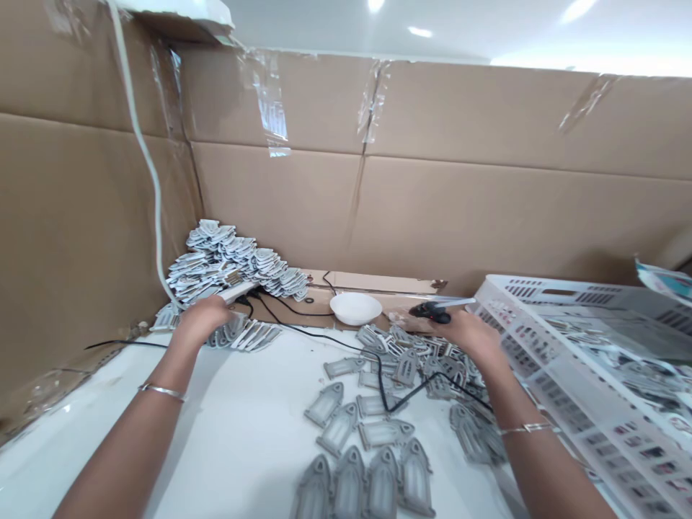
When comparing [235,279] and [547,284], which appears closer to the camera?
[235,279]

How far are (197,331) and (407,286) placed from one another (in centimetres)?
59.3

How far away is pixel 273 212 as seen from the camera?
0.514m

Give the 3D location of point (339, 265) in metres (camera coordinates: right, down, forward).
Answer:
(-0.020, 0.021, 0.615)

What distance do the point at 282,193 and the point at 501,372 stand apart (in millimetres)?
540

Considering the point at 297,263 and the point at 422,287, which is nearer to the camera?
the point at 297,263

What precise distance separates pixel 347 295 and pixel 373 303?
0.065m

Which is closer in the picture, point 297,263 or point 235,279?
point 235,279

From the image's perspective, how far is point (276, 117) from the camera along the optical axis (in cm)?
40.0

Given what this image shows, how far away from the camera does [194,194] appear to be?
0.468 metres

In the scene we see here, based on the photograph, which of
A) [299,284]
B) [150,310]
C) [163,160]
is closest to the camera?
[163,160]

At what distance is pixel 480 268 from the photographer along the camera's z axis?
0.635m

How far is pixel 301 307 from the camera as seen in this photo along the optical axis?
55.5 cm

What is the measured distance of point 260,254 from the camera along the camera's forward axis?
51.2 centimetres

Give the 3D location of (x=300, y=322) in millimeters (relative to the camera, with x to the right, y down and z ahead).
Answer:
(-103, 188, 504)

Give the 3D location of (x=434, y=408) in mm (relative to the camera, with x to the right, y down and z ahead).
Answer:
(137, 308, 368)

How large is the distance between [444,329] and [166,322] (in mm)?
523

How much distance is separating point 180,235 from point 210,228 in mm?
66

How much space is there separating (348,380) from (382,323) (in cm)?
18.5

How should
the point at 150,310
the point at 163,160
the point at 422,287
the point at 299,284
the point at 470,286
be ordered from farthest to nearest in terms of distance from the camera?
the point at 422,287
the point at 470,286
the point at 299,284
the point at 150,310
the point at 163,160

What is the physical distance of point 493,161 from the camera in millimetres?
467

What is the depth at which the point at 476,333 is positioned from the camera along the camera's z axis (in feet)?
1.165

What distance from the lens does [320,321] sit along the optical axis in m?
0.517
